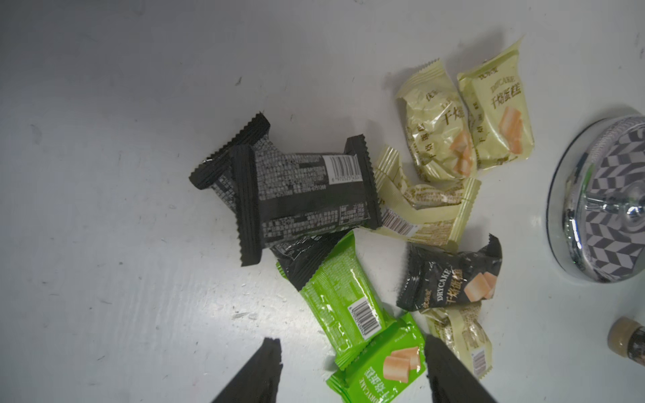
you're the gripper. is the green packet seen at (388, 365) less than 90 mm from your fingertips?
No.
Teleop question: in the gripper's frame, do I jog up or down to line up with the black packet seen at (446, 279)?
down
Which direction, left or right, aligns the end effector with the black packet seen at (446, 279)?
right
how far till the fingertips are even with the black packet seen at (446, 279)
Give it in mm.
72
